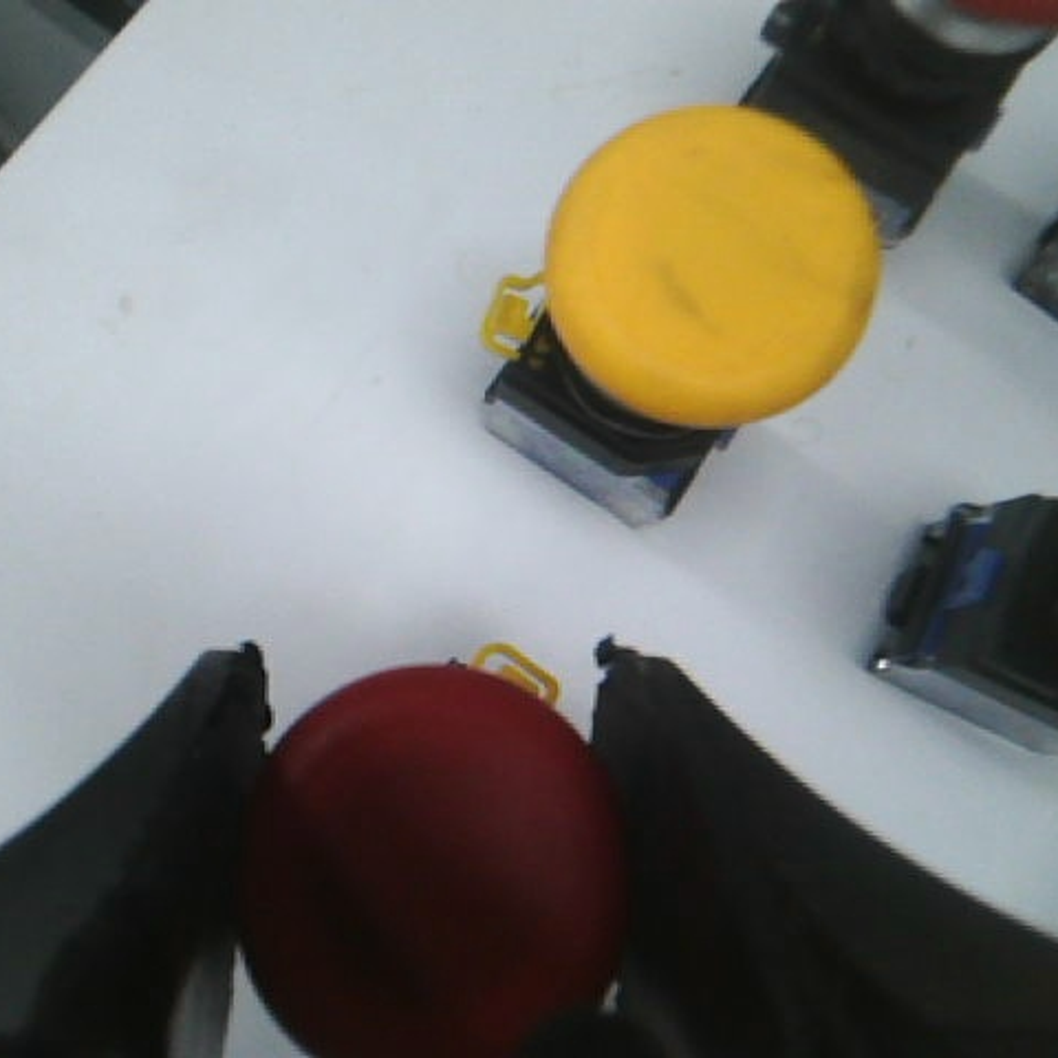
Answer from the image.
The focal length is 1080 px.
To grasp the yellow button, the gripper must open about 4 centimetres.
From the look of it, the yellow button is 12 centimetres from the camera.
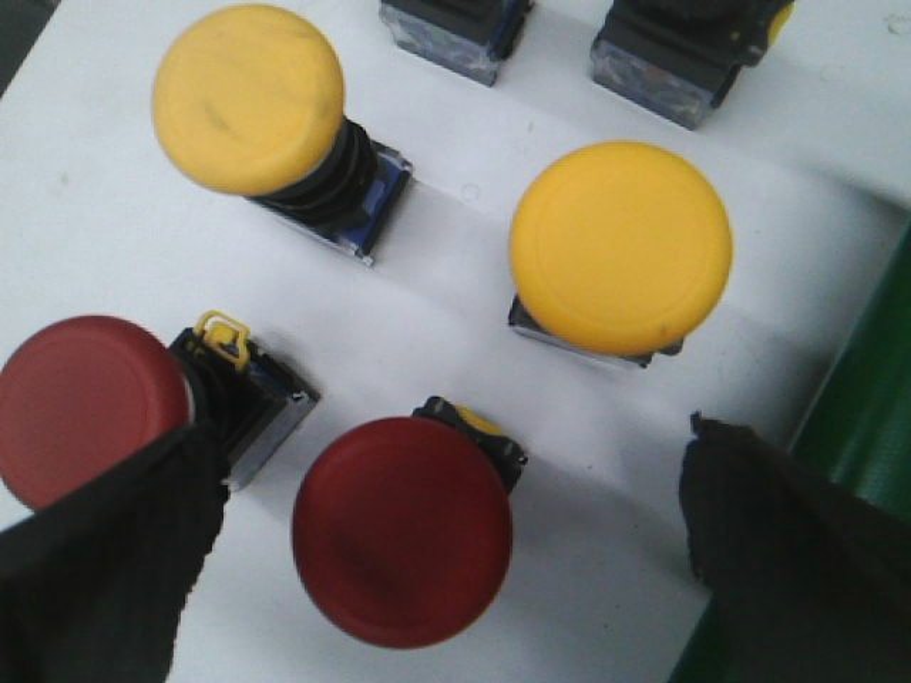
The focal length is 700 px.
To grasp the red button at <403, 522>, the gripper must open about 4 centimetres.
From the look of it, the yellow button at <621, 248> is 12 centimetres from the camera.
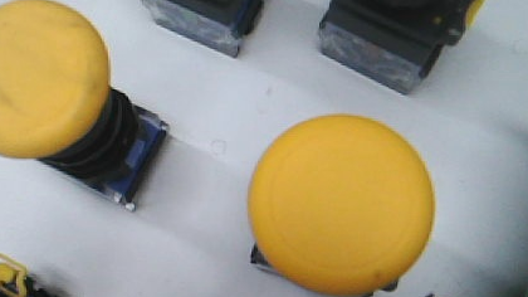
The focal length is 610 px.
From the look of it, the yellow button at <341, 205> is 13 centimetres from the camera.
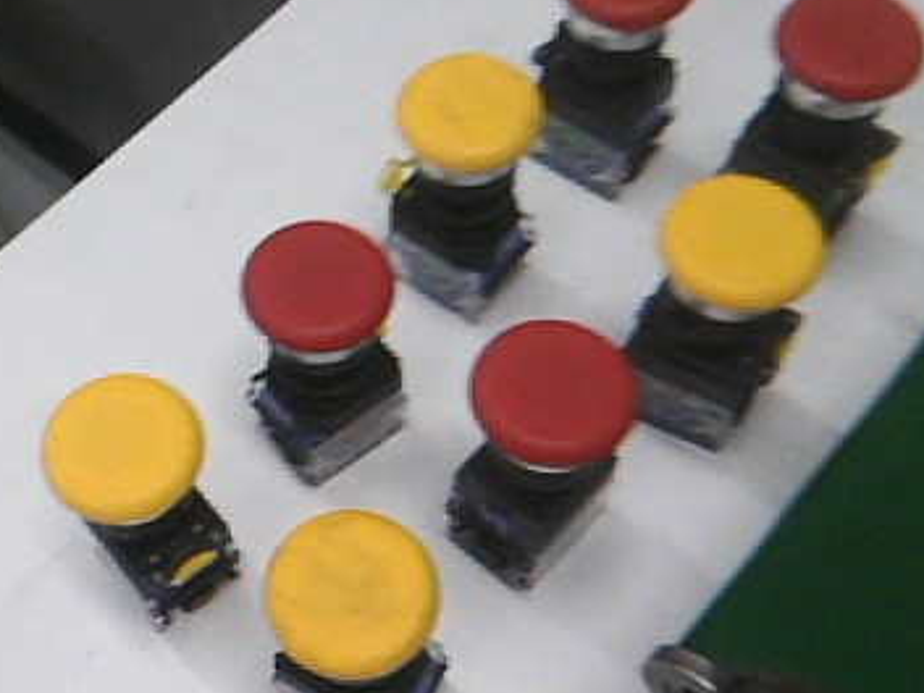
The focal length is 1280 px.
From the look of it, the yellow button cap at <738, 237> is 31 centimetres from the camera.
